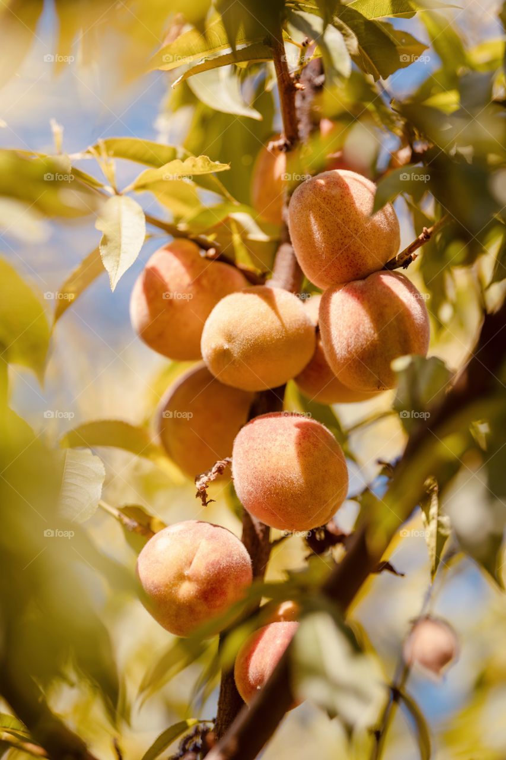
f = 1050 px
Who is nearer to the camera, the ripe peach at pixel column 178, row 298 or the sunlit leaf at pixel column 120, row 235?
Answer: I'd say the sunlit leaf.
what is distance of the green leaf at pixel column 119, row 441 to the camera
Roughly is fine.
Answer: The green leaf at pixel column 119, row 441 sits about 625 millimeters away.
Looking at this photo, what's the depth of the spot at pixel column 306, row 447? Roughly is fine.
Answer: Estimated at 496 millimeters.
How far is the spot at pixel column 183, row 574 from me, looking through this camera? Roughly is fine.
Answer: Close to 498 millimeters.
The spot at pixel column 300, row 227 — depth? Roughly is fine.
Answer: Its depth is about 518 millimeters.
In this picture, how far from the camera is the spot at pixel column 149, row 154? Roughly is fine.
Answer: Roughly 590 millimeters from the viewpoint.
